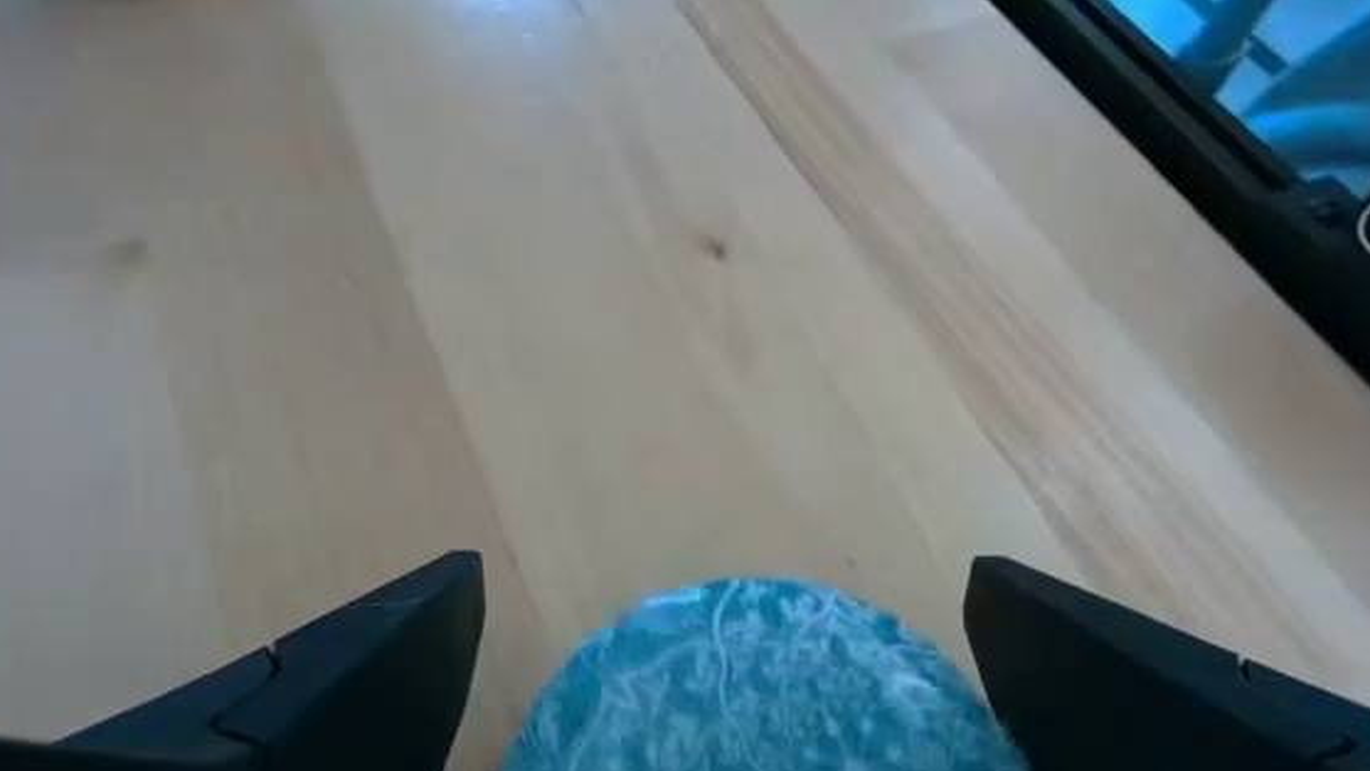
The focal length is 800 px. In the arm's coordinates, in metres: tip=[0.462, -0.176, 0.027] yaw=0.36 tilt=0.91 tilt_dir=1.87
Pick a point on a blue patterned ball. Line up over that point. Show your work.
Blue patterned ball: at (757, 735)
Where the gripper would land: (721, 588)
Gap right in the picture ≈ 0.002 m
Gap up in the picture ≈ -0.020 m
Picture right, in the arm's axes = (cos(yaw), sin(yaw)) = (cos(0.36), sin(0.36)) = (0.936, 0.352)
Picture up, in the arm's axes = (-sin(yaw), cos(yaw)) = (-0.352, 0.936)
Move = gap right × picture right + gap up × picture up = 0.002 × (0.936, 0.352) + (-0.020) × (-0.352, 0.936) = (0.009, -0.018) m
Goal = tip + move = (0.462, -0.176) + (0.009, -0.018) = (0.471, -0.194) m
Length of the move = √(0.009² + (-0.018)²) = 0.02012 m
Lined up before the move (within 0.02 m)? 0.02012 ≥ 0.02, so no
